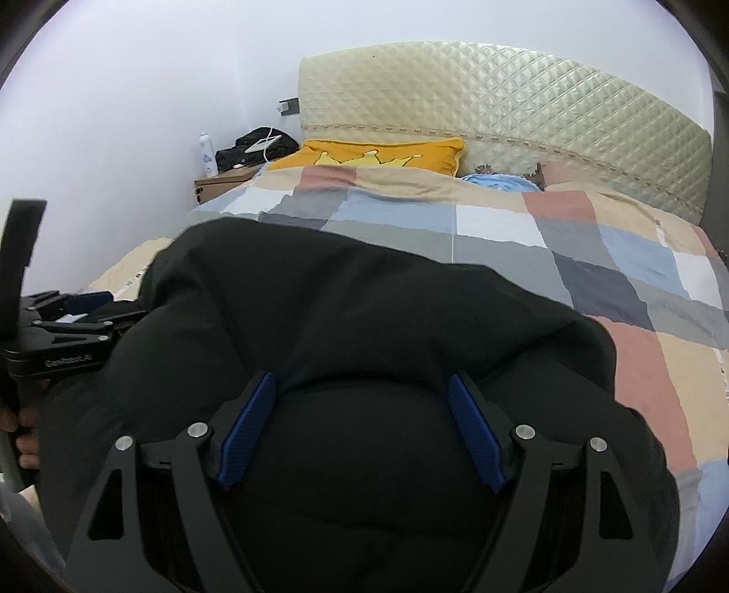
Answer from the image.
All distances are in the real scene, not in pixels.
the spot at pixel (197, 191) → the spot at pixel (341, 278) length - 134.8 cm
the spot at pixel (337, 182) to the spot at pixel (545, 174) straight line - 62.2 cm
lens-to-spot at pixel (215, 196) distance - 107.4 cm
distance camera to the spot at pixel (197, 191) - 110.5 cm
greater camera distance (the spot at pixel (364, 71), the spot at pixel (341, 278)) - The spot at pixel (364, 71)
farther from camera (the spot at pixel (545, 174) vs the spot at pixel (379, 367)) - The spot at pixel (545, 174)
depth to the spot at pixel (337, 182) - 68.5 cm
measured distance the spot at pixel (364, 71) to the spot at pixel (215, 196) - 82.0 cm
